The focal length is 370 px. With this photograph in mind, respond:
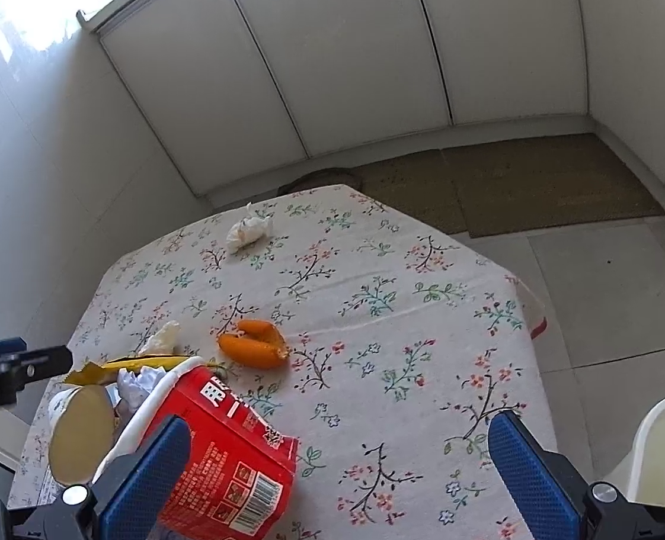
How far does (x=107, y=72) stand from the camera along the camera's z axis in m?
0.766

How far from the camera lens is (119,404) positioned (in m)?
0.221

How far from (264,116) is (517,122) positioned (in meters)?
0.681

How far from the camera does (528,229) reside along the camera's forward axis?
65.5 centimetres

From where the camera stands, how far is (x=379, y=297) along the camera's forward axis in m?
0.313

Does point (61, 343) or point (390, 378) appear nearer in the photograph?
point (390, 378)

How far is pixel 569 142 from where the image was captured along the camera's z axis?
32.25 inches

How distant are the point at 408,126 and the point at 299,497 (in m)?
0.905

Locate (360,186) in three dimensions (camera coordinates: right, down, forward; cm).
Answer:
(7.2, -22.4, 96.2)

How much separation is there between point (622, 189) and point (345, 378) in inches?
31.95

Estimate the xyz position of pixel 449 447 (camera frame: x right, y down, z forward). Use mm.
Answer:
(73, 109, 200)

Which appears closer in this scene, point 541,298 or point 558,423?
point 558,423

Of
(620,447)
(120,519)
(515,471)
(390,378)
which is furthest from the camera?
(620,447)

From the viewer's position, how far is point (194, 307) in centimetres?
38.0

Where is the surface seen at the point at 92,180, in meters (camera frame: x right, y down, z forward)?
(-0.572, -0.233, 0.725)

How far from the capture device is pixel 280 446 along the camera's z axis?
0.625 ft

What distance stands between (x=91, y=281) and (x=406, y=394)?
2.455 ft

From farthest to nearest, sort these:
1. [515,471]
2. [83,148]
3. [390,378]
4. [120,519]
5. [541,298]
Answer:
[83,148] > [541,298] > [390,378] > [515,471] > [120,519]

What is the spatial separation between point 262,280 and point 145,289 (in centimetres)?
19.3

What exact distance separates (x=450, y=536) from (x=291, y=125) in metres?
0.959

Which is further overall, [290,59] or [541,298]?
[290,59]

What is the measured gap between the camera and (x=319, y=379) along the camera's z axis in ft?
0.893

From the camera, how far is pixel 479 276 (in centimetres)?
29.5
